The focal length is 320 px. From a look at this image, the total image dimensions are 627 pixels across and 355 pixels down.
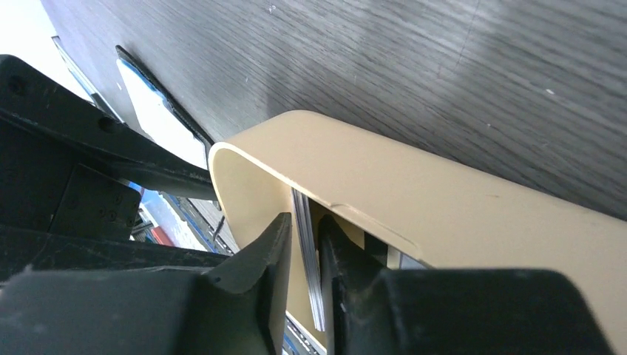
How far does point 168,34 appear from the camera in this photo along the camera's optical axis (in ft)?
0.71

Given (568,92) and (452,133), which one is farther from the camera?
(452,133)

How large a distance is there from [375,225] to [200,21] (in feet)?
0.52

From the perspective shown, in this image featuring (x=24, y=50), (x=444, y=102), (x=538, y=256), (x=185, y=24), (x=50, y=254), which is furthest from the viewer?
(x=24, y=50)

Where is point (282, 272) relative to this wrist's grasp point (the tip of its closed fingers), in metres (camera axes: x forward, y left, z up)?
(-0.054, 0.005, -0.009)

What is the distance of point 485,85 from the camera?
8.2cm

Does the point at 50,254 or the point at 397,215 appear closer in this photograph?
the point at 397,215

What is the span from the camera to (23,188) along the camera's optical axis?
5.26 inches

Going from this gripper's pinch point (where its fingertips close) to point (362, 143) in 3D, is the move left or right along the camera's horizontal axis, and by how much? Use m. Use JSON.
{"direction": "right", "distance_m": 0.021}

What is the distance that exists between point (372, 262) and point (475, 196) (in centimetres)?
3.2

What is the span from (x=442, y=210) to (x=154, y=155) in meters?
0.13

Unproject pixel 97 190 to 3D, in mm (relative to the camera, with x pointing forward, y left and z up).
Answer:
(168, 112, -5)

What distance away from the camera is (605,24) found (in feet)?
0.20

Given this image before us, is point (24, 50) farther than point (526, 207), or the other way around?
point (24, 50)

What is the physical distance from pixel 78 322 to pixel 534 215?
0.09m

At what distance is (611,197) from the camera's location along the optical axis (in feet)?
0.24

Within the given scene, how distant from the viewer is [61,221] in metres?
0.15

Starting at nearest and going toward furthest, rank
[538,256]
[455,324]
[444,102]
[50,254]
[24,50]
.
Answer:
[455,324] < [538,256] < [444,102] < [50,254] < [24,50]

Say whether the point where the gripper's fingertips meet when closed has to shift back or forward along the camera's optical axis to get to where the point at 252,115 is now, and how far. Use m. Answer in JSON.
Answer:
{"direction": "forward", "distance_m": 0.035}

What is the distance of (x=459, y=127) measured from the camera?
9.3cm

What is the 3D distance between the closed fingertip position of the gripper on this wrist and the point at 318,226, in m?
0.02

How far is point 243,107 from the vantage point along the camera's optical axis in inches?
7.35

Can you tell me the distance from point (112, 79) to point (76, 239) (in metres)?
0.37

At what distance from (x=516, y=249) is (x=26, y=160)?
179 millimetres

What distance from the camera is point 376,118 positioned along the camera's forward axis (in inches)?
4.54

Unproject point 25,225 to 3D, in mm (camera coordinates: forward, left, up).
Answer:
(135, 122, -19)

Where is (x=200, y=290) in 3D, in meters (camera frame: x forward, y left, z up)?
(0.036, 0.012, -0.012)
